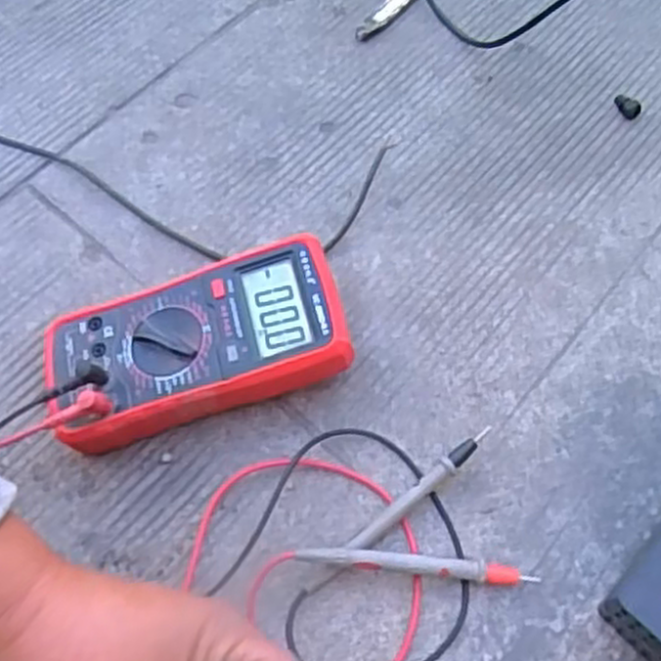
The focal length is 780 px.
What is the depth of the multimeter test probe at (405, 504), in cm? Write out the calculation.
Endpoints: (307, 562), (479, 563)
Physical size ~ 10.2 cm
Size in the image = sqrt((479 - 307)**2 + (563 - 562)**2) = 172 px
Depth = focal length * physical size / size in the image = 780 * 10.2 / 172 = 46.3 cm
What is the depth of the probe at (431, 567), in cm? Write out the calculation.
Endpoints: (298, 550), (540, 581)
Physical size ~ 14.0 cm
Size in the image = sqrt((540 - 298)**2 + (581 - 550)**2) = 244 px
Depth = focal length * physical size / size in the image = 780 * 14.0 / 244 = 44.8 cm
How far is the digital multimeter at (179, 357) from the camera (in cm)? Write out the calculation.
Endpoints: (45, 384), (337, 288)
Physical size ~ 19.6 cm
Size in the image = sqrt((337 - 45)**2 + (384 - 288)**2) = 307 px
Depth = focal length * physical size / size in the image = 780 * 19.6 / 307 = 49.8 cm
